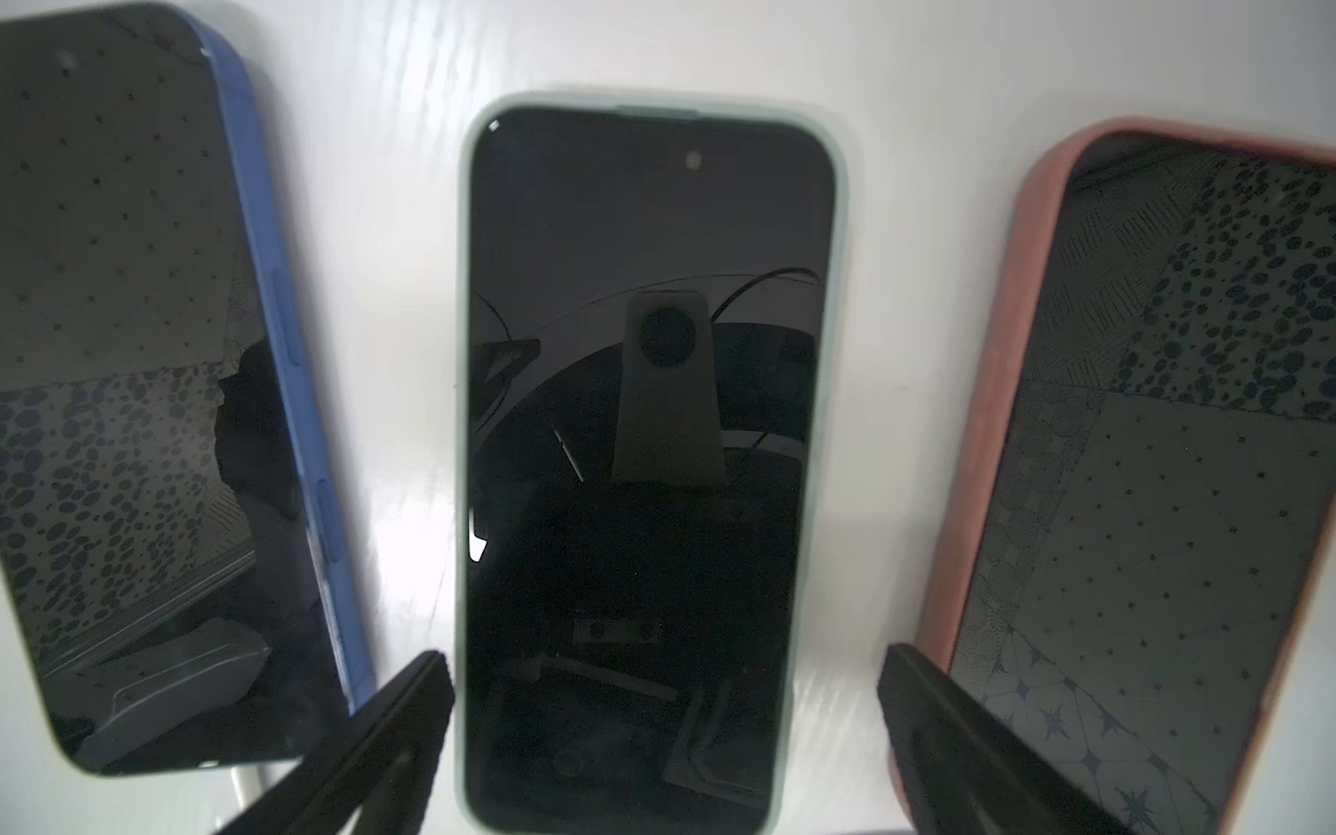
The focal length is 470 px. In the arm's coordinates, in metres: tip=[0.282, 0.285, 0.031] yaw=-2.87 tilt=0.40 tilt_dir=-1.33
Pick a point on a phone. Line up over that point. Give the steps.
Phone: at (651, 221)
Spot straight below the gripper: (663, 644)
Gap right in the picture ≈ -0.003 m
Gap up in the picture ≈ 0.086 m
Picture right, in the arm's axes = (cos(yaw), sin(yaw)) = (cos(-2.87), sin(-2.87)) = (-0.963, -0.268)
Picture up, in the arm's axes = (-sin(yaw), cos(yaw)) = (0.268, -0.963)
Move = gap right * picture right + gap up * picture up = -0.003 * (-0.963, -0.268) + 0.086 * (0.268, -0.963) = (0.026, -0.082) m
Target = tip + move = (0.282, 0.285) + (0.026, -0.082) = (0.308, 0.203) m
Length of the move = sqrt(0.026^2 + (-0.082)^2) = 0.086 m
Lined up before the move (within 0.02 m)? 0.086 >= 0.02, so no
